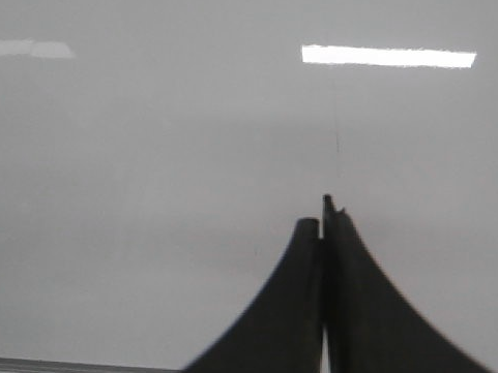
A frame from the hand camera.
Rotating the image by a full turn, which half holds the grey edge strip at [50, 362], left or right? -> left
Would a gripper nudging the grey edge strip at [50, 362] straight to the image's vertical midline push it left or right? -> right
